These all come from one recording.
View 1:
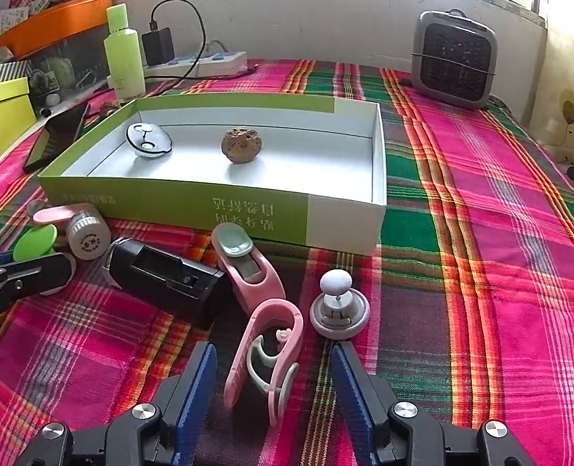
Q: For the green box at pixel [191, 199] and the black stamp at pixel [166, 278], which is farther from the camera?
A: the green box
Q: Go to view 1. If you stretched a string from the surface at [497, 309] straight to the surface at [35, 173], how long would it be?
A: 427 millimetres
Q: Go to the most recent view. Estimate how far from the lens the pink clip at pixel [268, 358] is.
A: 113 millimetres
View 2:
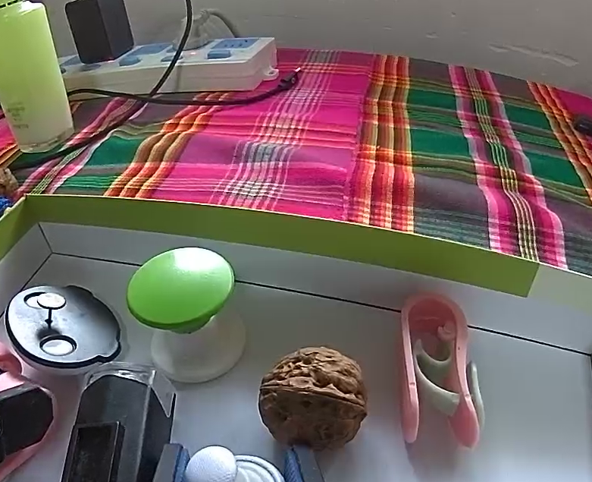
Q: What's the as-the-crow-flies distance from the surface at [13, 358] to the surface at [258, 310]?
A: 90 millimetres
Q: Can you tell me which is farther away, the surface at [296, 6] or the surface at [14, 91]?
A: the surface at [296, 6]
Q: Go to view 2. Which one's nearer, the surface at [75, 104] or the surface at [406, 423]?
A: the surface at [406, 423]
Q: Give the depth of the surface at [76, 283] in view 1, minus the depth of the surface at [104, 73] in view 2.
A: -200 millimetres
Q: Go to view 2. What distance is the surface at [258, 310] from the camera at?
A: 168 millimetres
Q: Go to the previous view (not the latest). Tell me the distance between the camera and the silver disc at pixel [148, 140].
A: 243 millimetres
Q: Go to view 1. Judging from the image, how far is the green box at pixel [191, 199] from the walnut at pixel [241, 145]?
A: 75 millimetres
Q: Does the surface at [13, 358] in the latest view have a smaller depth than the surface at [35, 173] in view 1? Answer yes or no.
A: yes
